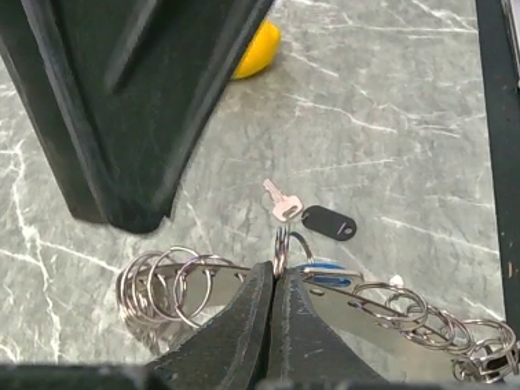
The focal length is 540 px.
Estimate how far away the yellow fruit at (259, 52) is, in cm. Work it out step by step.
Physical span ≈ 5.9 cm
Edges: (247, 76), (275, 26)
Span in the image = √((275 - 247)² + (76 - 26)²) = 57 px
Distance from the camera = focal length × physical span / span in the image = 540 × 5.9 / 57 = 55.9 cm
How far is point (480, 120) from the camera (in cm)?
46.1
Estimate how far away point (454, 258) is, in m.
0.391
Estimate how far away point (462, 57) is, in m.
0.513
